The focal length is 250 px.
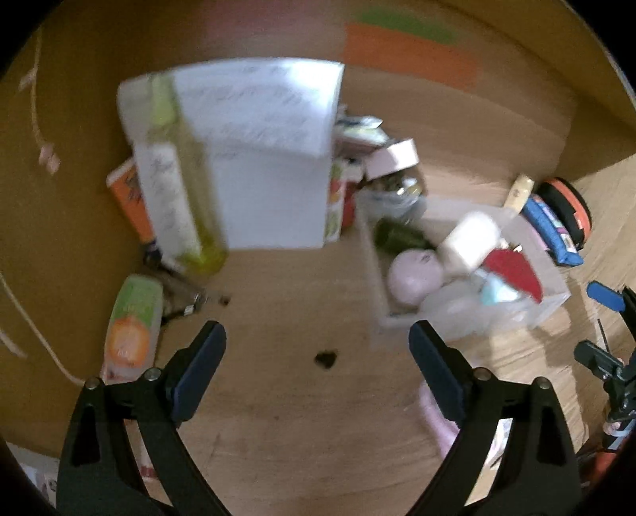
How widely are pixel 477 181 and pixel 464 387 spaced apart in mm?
449

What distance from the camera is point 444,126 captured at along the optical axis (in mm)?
305

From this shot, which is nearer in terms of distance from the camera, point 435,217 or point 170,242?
point 170,242

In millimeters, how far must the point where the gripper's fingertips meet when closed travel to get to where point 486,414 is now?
98

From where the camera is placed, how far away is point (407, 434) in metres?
0.158

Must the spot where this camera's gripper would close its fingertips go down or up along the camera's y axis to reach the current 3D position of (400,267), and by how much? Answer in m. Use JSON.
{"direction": "up", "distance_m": 0.024}

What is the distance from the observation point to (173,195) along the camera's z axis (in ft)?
0.605

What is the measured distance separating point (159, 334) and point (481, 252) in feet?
1.190

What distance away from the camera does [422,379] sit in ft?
0.635

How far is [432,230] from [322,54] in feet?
0.906

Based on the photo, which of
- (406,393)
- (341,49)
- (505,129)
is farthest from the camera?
(505,129)

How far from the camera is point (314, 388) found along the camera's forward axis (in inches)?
7.41

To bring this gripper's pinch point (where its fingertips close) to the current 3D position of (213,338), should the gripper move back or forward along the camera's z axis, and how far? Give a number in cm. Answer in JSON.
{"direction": "back", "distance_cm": 3.6}

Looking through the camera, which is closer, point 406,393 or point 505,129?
point 406,393

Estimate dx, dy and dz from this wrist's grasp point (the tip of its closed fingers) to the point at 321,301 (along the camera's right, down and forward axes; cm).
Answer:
(0.4, 1.2, 11.9)

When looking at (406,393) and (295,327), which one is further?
(295,327)

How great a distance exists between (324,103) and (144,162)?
7.45 inches

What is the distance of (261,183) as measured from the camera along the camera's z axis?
0.235 metres

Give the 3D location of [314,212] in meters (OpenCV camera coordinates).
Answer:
(-0.004, -0.049, 0.266)

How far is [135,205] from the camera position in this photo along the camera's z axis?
0.684ft

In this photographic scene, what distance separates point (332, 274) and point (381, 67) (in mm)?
281

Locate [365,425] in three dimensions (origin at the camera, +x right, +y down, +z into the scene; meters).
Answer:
(0.040, 0.141, 0.165)

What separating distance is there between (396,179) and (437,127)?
127 mm

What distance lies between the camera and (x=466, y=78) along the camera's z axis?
0.241 metres

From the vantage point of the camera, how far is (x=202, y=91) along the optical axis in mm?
139

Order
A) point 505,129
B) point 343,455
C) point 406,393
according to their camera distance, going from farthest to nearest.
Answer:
point 505,129, point 406,393, point 343,455

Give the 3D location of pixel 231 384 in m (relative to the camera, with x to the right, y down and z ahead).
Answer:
(-0.076, 0.112, 0.183)
